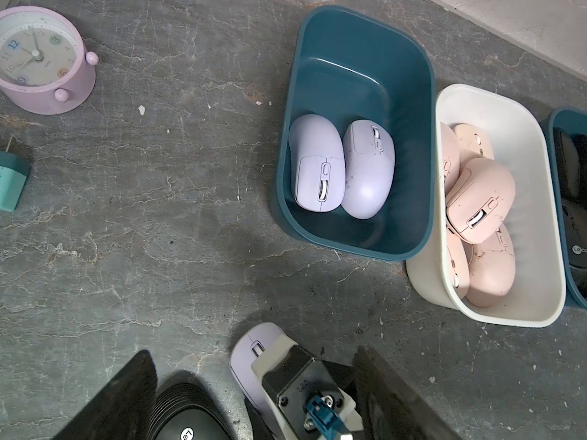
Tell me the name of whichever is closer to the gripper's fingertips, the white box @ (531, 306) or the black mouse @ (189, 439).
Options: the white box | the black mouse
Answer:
the black mouse
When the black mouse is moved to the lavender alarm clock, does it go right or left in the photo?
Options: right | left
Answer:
left
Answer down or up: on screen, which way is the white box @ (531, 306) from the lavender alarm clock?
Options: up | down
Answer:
down
